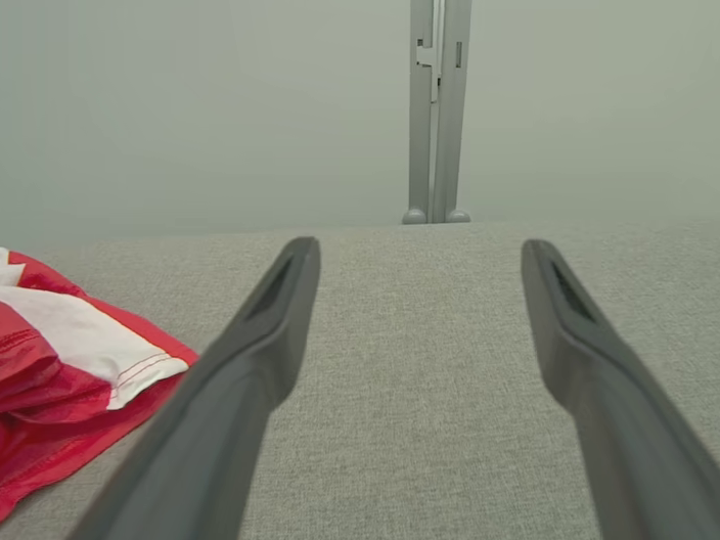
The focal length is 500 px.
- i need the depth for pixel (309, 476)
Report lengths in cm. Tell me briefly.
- The estimated depth of pixel (309, 476) from the camera is 24.5cm.
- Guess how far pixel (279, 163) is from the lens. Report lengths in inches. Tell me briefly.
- The camera is separated from pixel (279, 163) by 29.8in.
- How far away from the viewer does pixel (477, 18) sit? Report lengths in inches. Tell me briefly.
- Relative to the camera, pixel (477, 18) sits at a depth of 25.6in.
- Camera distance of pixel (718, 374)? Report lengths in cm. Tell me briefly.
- From the viewpoint of this photo, pixel (718, 374) is 28.1cm away.
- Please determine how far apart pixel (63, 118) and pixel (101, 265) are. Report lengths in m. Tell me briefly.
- The distance separating pixel (63, 118) and pixel (101, 265) is roughly 0.393m.
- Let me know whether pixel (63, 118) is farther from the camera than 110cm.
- no
